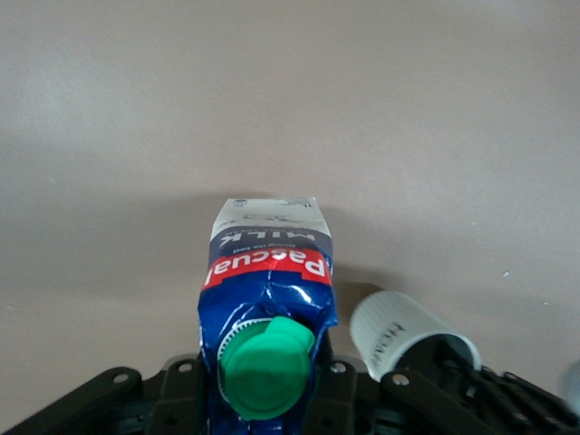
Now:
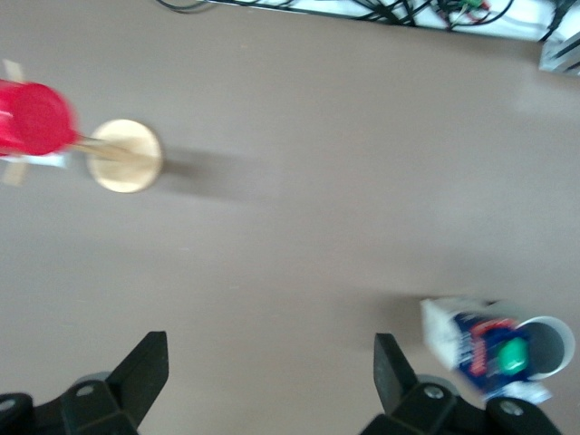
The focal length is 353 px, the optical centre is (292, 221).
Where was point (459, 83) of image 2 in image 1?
out of view
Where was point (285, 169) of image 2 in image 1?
[17, 42]
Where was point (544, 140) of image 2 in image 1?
[457, 50]
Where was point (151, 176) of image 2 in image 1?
out of view
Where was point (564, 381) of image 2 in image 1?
hidden
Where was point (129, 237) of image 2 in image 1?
out of view
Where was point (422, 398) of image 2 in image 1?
on the gripper
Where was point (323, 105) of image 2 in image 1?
out of view
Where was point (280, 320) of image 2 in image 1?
[16, 318]
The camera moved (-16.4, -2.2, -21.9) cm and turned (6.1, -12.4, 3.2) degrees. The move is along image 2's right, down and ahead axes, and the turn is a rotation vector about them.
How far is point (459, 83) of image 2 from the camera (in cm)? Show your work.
Same point in image 1: out of view, so can't triangulate
Depth ≈ 55.9 cm
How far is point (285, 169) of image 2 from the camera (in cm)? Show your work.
Same point in image 1: (17, 42)
Lens distortion: small
Without the rotation = (17, 42) rotated by (-6.1, 12.4, -3.2) degrees = (125, 117)
Disparity in x = 125 - 285 = -160 px
Pixels from centre = 125 - 292 = -167 px
Depth = (focal length × move right - pixels from centre × move ahead) / disparity = (353 × (-16.4) - (-167) × (-21.9)) / (-160) = (-5789.2 - 3657.3) / (-160) = -9446.5 / (-160) = 59.0 cm
